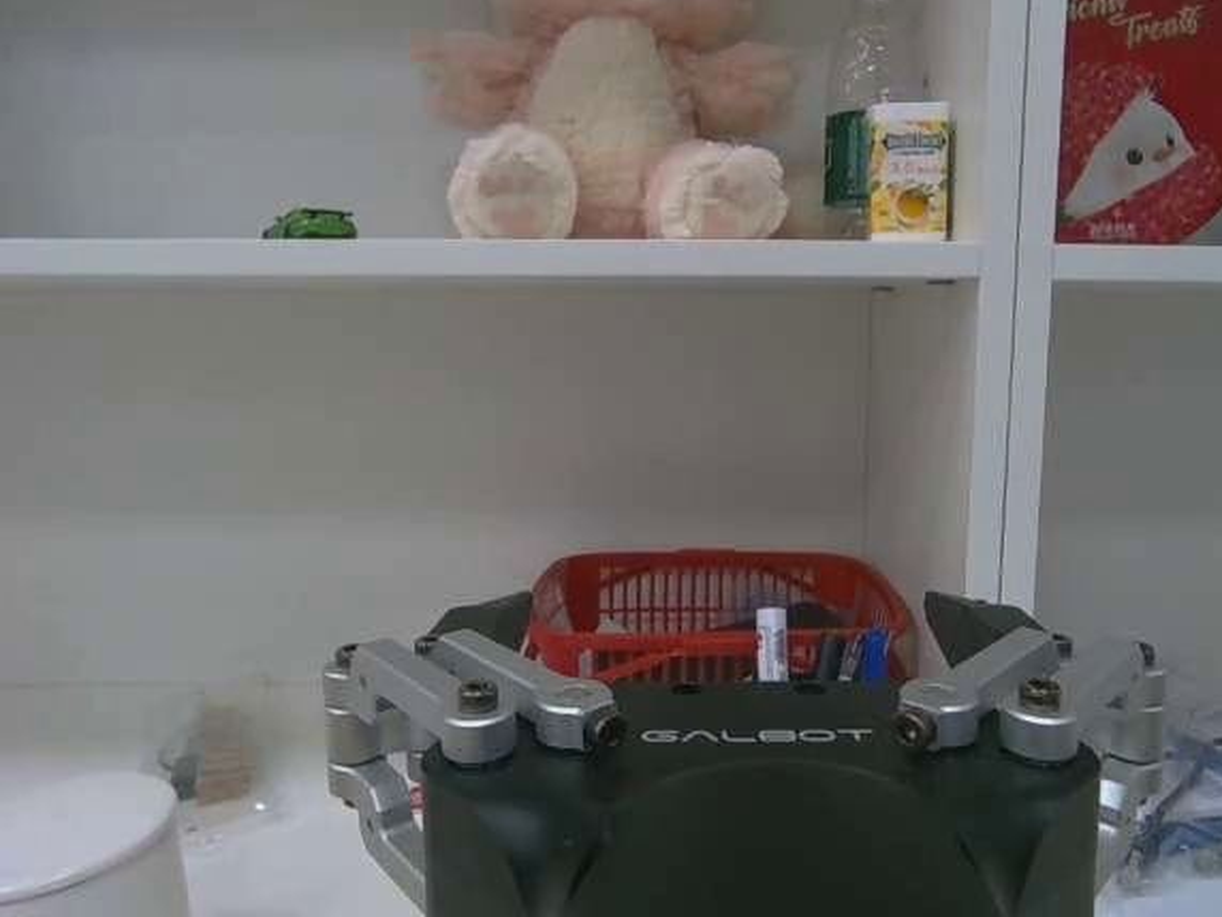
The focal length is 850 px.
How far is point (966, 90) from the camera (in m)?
0.453
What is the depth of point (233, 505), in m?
0.685
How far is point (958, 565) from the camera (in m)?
0.469
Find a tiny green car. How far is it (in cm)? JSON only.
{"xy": [312, 225], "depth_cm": 48.7}
